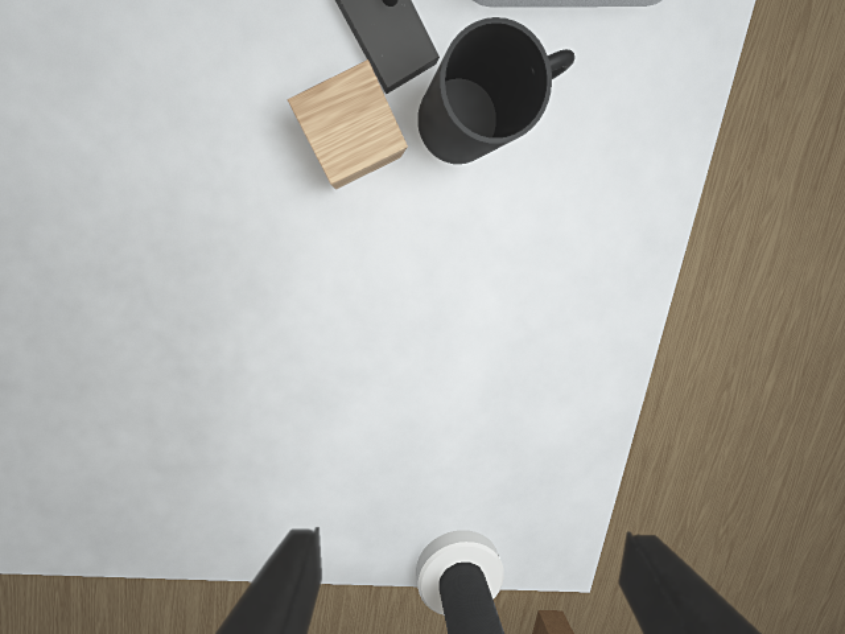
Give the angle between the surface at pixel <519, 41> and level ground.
90 deg
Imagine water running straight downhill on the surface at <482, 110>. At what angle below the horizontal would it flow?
0 deg
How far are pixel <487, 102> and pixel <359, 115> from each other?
122 millimeters
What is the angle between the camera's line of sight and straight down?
15 deg
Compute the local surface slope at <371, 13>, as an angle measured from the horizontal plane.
0 deg
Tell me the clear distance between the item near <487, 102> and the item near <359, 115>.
22 millimeters
